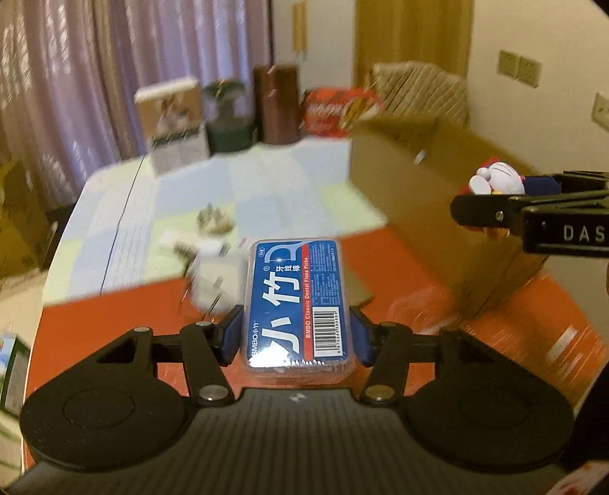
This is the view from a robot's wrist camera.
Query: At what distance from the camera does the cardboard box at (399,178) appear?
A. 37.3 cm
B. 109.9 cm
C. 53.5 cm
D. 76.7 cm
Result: A.
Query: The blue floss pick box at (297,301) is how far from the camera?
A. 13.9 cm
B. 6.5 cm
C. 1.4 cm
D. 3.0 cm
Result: A.
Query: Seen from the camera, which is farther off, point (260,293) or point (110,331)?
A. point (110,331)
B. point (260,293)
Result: A.
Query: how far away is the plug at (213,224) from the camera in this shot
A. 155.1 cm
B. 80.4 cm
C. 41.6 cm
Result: C.
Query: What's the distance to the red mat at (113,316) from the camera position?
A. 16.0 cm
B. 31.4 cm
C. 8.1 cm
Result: B.
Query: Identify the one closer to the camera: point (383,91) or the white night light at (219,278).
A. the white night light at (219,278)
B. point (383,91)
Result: A.
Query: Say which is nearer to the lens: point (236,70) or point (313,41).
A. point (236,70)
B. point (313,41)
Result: B.
